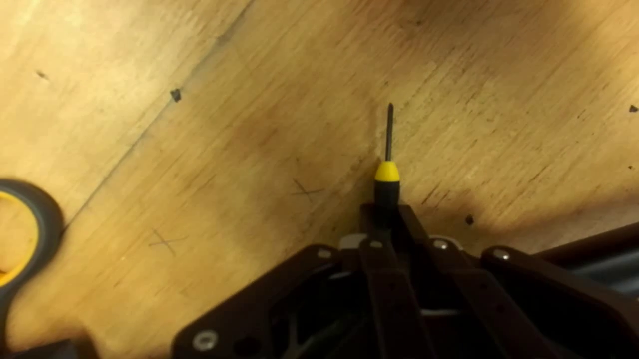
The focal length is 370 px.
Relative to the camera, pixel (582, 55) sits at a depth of 0.162 m.
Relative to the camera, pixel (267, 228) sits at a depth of 0.166 m.
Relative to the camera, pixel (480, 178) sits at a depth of 0.169 m.
